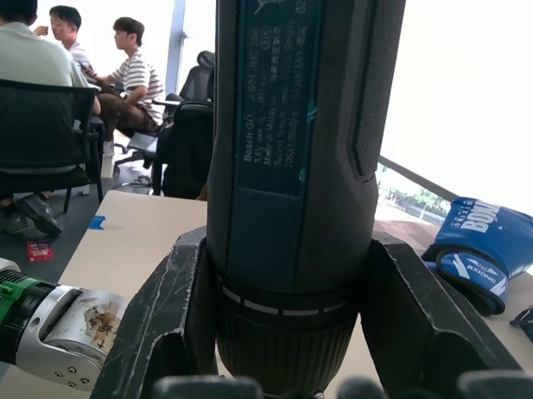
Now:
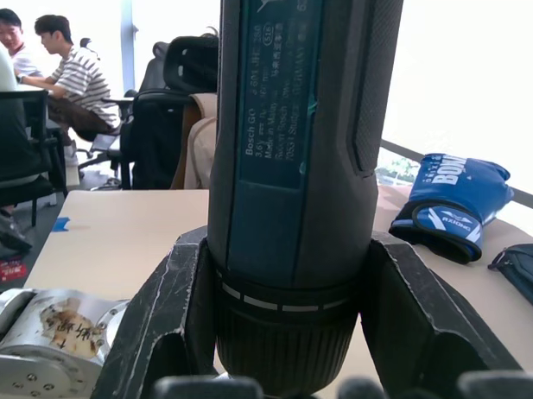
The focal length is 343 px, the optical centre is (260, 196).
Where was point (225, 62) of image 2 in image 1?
on the gripper
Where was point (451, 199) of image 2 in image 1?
[479, 247]
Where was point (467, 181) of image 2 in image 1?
[498, 231]
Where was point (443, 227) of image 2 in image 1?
[467, 275]
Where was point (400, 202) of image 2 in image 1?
[425, 242]
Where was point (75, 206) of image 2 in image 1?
[111, 206]
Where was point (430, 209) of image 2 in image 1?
[456, 255]
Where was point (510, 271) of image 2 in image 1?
[532, 330]
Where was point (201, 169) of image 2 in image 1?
hidden
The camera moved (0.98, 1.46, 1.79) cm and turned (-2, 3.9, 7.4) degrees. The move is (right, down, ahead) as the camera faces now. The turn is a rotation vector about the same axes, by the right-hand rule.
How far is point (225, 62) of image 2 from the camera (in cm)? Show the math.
Same point in image 1: it moves with the camera, so can't triangulate
Depth by eye ≈ 6.3 cm
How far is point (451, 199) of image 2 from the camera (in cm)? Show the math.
Same point in image 1: (479, 247)
Lens distortion: small
Without the rotation = (479, 247) rotated by (2, -3.9, -7.4) degrees = (451, 207)
Shift in y = 207 - 199 = 8 px, too small to triangulate
Depth by eye ≈ 55.9 cm
